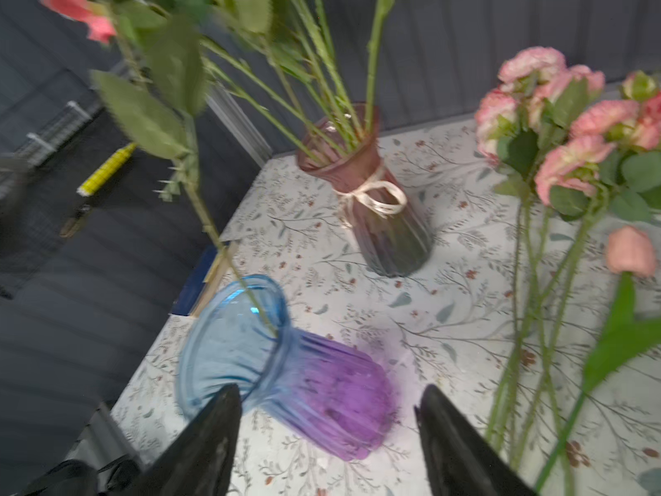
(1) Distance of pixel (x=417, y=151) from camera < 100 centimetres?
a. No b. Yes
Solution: b. Yes
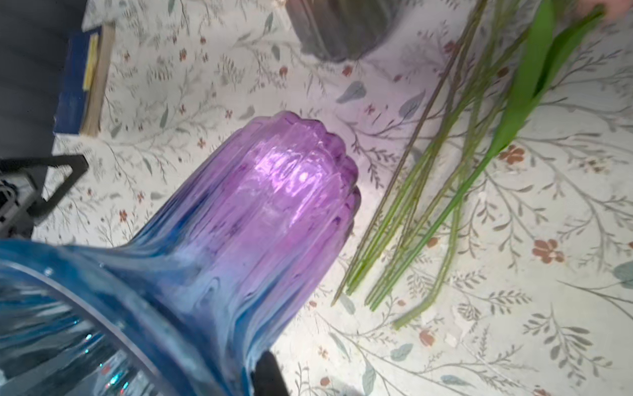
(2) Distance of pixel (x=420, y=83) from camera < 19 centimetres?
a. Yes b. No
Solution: b. No
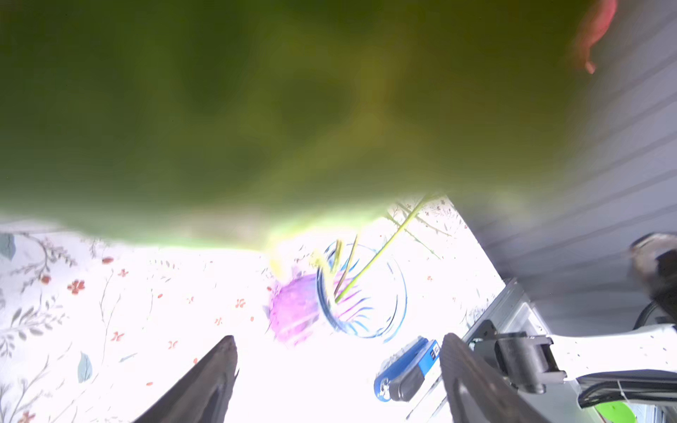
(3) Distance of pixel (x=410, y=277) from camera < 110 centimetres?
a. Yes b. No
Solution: a. Yes
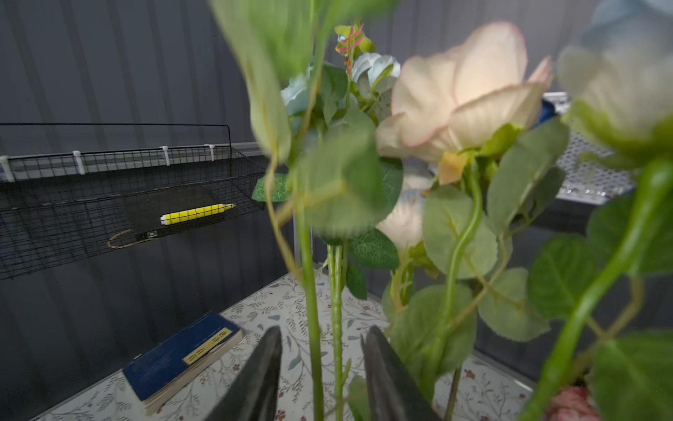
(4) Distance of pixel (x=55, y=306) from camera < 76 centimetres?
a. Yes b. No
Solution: a. Yes
